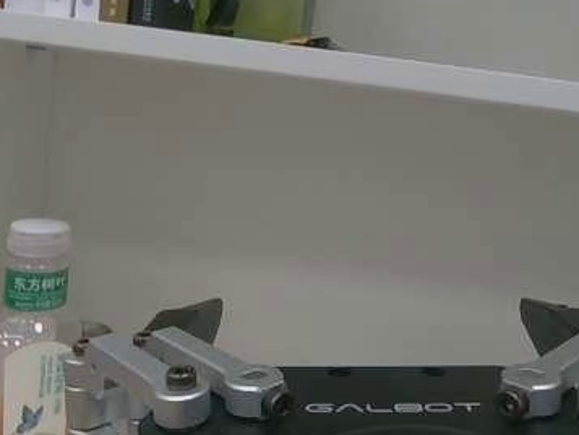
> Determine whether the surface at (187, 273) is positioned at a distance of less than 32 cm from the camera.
no
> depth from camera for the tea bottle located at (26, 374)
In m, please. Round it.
0.45
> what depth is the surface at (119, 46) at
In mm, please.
401
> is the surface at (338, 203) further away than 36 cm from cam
yes
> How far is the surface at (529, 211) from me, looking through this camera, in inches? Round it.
25
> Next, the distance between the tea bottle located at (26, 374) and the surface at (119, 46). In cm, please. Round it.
23
